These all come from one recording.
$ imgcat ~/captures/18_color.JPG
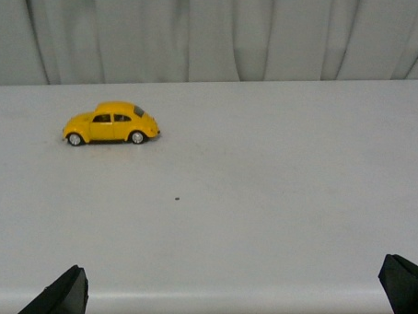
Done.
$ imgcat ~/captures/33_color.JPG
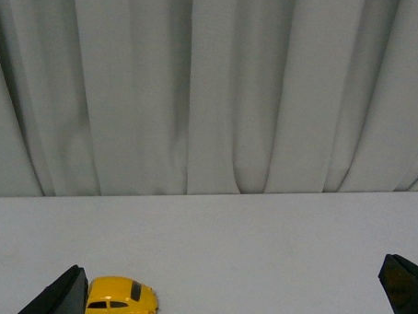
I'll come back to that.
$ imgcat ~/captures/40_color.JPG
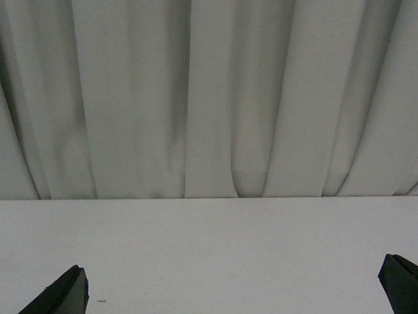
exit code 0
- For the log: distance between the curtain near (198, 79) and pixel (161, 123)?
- 8.7 cm
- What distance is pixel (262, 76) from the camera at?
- 51.7 cm
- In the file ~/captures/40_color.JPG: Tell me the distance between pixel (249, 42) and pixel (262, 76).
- 5.2 cm
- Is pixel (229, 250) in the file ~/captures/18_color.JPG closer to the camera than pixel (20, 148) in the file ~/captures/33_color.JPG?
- yes
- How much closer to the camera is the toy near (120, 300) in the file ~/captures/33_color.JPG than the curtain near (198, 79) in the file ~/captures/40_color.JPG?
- 13.2 cm
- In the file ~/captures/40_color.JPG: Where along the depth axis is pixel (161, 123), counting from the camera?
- 53.4 cm
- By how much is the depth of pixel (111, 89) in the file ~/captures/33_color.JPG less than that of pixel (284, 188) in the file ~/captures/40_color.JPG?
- 10.5 cm
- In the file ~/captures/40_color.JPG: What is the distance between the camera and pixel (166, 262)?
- 47.9 cm
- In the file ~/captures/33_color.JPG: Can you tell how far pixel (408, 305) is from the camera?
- 8.6 cm
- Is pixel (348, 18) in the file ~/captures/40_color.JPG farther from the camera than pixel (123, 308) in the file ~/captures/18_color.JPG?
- yes
